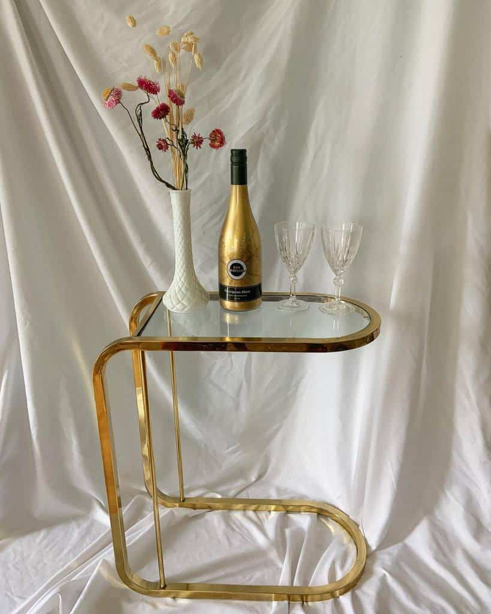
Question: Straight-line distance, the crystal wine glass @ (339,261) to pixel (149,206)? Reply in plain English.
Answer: I'd say 1.4 feet.

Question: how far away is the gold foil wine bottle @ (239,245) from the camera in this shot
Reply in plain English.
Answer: Around 4.1 feet.

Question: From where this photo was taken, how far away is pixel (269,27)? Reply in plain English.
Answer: Pixel (269,27) sits about 4.2 feet away.

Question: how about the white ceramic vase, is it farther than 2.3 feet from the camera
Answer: Yes.

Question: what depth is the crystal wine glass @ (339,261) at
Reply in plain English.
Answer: 4.2 feet from the camera.

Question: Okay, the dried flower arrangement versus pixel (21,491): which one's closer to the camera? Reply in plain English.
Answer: The dried flower arrangement is closer to the camera.

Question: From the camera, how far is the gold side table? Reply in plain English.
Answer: 3.9 feet.

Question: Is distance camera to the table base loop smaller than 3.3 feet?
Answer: No.

